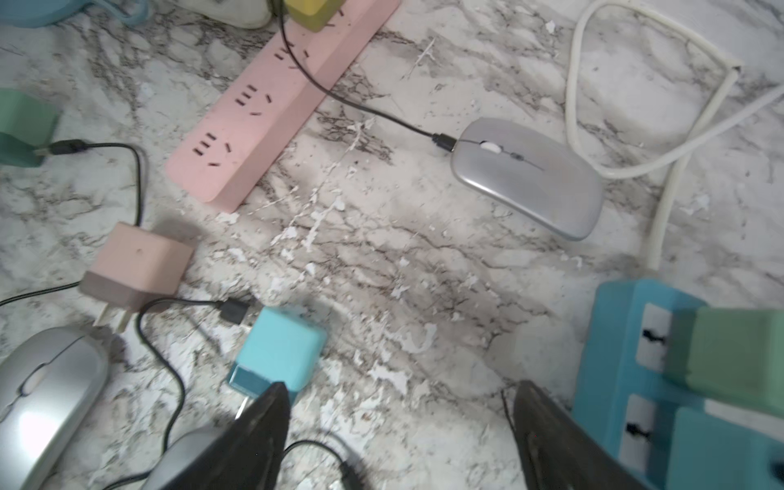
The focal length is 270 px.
Q1. What forward distance along the tool axis separates the fingertips from the front-row silver mouse located at (510, 162)?
(1) 43.2 cm
(2) 13.1 cm
(3) 23.8 cm
A1. (2)

Q2. Is it an upward or downward move in the gripper's image to point at the front-row silver mouse located at (510, 162)?
(1) down
(2) up
A2. (2)

Q3. Would the gripper still be short of the teal charger located at (284, 342) after advancing 10 cm in the direction it points?
(1) No
(2) Yes
A3. (1)

